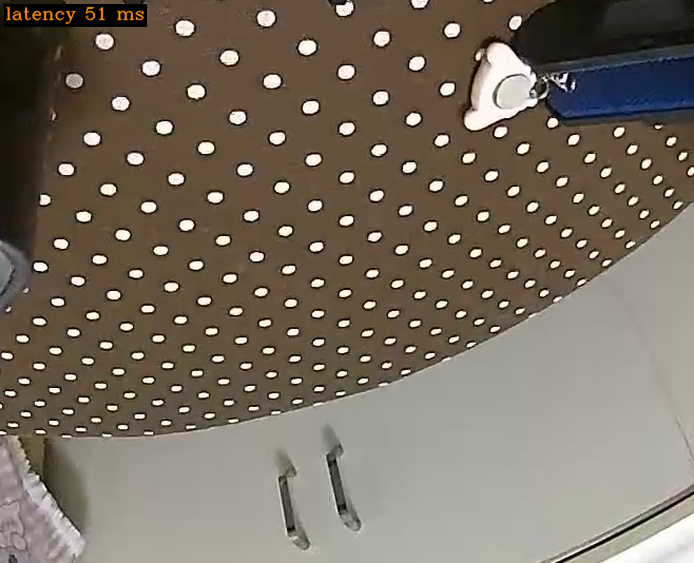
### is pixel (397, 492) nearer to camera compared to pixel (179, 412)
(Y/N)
N

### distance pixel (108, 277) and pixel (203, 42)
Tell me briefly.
Approximately 7.9 cm.

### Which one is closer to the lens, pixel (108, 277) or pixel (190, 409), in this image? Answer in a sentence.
I'd say pixel (108, 277).

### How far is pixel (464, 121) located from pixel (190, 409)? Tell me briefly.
About 15.0 cm, straight-line.

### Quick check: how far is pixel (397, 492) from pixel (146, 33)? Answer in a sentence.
My estimate is 63.1 cm.

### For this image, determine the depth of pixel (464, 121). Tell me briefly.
About 15.9 cm.

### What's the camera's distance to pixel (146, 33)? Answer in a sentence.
Pixel (146, 33) sits about 12.2 cm away.

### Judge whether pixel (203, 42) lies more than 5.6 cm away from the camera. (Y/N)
Y

